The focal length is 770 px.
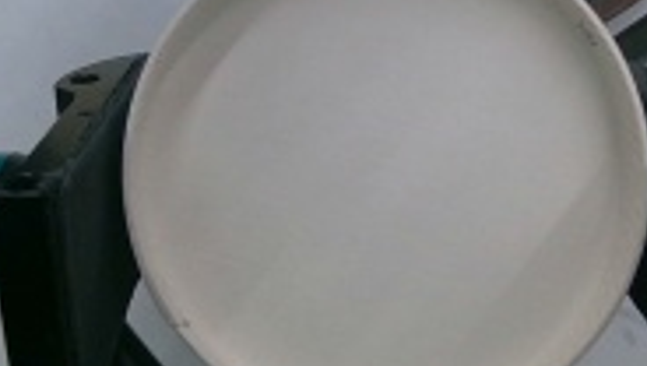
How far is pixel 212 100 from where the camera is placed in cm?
7.8

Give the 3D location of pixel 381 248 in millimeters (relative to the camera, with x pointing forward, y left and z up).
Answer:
(79, -6, -6)

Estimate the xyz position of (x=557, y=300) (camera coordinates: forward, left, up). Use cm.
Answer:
(7.8, -2.3, -1.2)

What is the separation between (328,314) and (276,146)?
18 millimetres

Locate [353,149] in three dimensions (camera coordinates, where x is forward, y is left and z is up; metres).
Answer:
(0.078, -0.003, 0.004)

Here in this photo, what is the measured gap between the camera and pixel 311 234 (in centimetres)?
7.9

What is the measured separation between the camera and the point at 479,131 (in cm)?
7.7

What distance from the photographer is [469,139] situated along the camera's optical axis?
77mm

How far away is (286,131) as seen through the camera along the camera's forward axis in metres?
0.08

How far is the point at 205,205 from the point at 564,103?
0.124ft

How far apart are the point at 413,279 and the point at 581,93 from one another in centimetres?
2.5

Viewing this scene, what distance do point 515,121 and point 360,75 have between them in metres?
0.02

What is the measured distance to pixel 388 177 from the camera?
7.8 centimetres

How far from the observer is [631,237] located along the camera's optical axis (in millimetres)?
77

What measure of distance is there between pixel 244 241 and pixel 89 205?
0.02m

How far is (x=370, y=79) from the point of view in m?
0.08

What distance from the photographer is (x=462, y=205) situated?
0.08 meters

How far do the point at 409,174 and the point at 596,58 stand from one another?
2.1 centimetres
